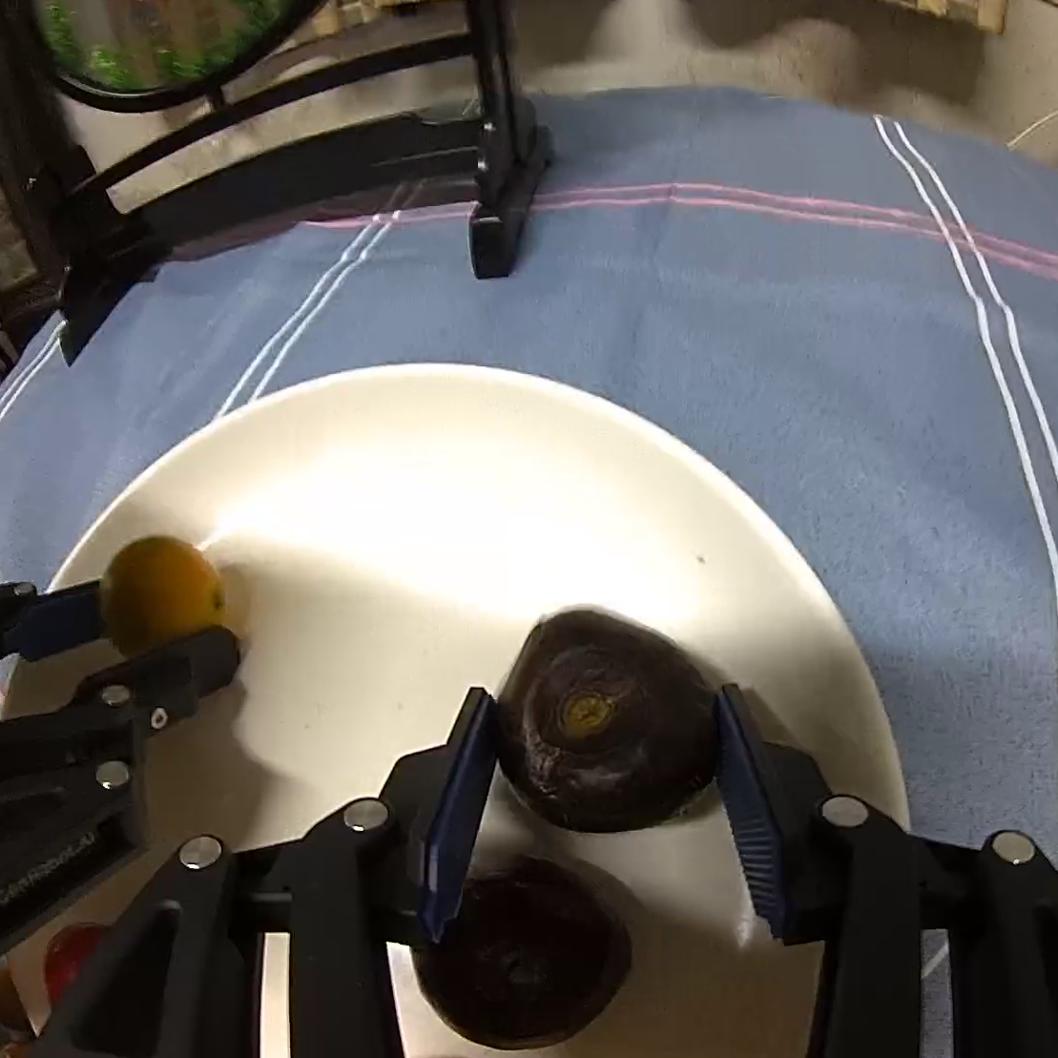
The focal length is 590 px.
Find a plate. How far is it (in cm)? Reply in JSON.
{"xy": [389, 523], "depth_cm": 15.5}
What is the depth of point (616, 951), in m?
0.09
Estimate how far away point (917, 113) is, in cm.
59.4
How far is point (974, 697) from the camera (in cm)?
12.3
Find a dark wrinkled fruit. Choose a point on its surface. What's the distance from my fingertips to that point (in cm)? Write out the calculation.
Where the fingertips would meet: pixel (612, 716), depth ~ 12.9 cm
Dark wrinkled fruit: pixel (607, 734), depth ~ 10.2 cm
Ahead = object depth - fingertip depth = 10.2 - 12.9 = -2.7 cm
Right of the fingertips ~ -0.1 cm
Down from the fingertips ~ -0.4 cm
Total distance = sqrt(ahead**2 + right**2 + down**2) = sqrt((-2.7)**2 + (-0.1)**2 + (-0.4)**2) = 2.7 cm
